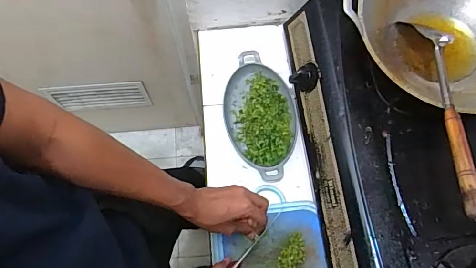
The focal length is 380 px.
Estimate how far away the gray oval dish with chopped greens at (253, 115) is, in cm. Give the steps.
Edges: (258, 52), (258, 171)
Actual span ≈ 22.7 cm
Span in pixels = 171 - 52 = 119 px
Depth = focal length * actual span / span in pixels = 380 * 22.7 / 119 = 72.5 cm
